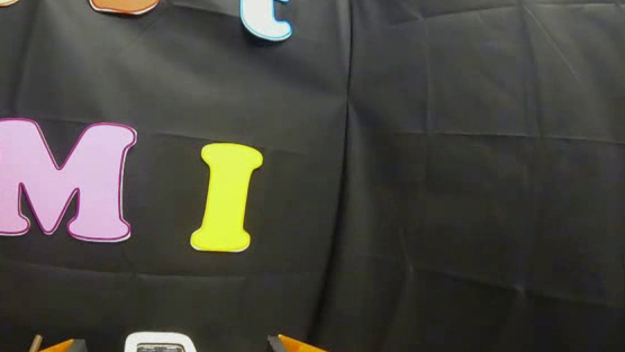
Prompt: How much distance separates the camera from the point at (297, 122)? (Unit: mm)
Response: ~1042 millimeters

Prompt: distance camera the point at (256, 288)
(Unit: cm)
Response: ~95.7 centimeters

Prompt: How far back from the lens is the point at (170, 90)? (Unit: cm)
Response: ~83.9 centimeters

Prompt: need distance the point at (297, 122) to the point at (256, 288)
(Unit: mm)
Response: ~544 millimeters

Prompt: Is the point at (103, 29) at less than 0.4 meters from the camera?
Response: No

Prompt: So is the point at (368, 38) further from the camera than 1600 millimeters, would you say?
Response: No

